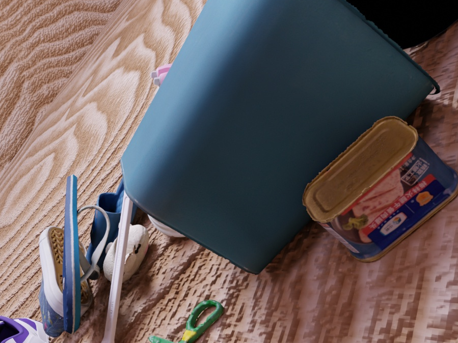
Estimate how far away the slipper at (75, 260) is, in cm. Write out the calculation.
Edge pixels: (75, 175), (70, 333)
Real span across the view: about 22.2 cm
Apparent span = sqrt((75 - 70)^2 + (333 - 175)^2) = 158 px
Focal length: about 470 px
Distance = focal length * real span / apparent span = 470 * 22.2 / 158 = 66.0 cm
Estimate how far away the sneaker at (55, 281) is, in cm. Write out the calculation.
Edge pixels: (56, 226), (56, 337)
Real span across the view: about 17.9 cm
Apparent span = 337 - 226 = 111 px
Distance = focal length * real span / apparent span = 470 * 17.9 / 111 = 75.8 cm
